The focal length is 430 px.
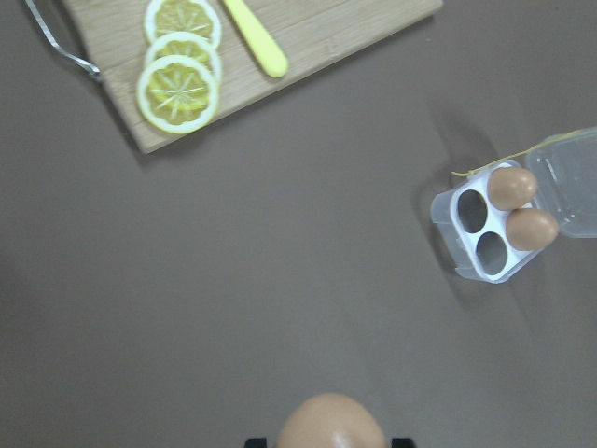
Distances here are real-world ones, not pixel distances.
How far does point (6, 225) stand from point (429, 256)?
0.36 meters

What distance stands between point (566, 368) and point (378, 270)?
273 mm

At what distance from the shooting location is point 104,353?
1.043 ft

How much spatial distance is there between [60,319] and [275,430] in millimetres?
191

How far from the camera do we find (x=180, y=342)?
0.34 m

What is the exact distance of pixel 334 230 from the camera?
15.54 inches

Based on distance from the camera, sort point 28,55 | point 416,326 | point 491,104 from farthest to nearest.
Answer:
1. point 491,104
2. point 416,326
3. point 28,55

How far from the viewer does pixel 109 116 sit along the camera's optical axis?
0.33 m

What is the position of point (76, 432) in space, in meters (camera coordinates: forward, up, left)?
(0.308, -0.147, 0.158)

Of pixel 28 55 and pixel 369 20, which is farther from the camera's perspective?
pixel 369 20

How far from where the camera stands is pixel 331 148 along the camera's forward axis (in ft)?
1.31

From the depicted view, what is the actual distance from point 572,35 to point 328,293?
0.46 m

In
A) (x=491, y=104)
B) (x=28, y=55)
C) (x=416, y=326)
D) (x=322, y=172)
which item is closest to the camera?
(x=28, y=55)

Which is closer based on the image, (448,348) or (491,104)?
(448,348)

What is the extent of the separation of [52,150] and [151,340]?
0.515 ft

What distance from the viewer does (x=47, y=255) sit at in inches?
12.13

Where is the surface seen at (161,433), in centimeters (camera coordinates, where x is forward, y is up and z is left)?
(32.9, -15.7, 10.4)

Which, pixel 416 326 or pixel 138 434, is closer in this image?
pixel 138 434

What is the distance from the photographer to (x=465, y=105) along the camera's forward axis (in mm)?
463

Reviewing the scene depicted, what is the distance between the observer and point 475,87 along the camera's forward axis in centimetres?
46.9

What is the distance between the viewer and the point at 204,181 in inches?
13.92

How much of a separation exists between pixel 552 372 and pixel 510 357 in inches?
2.59

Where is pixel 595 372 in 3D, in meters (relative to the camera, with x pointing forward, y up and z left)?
(0.509, -0.173, -0.350)
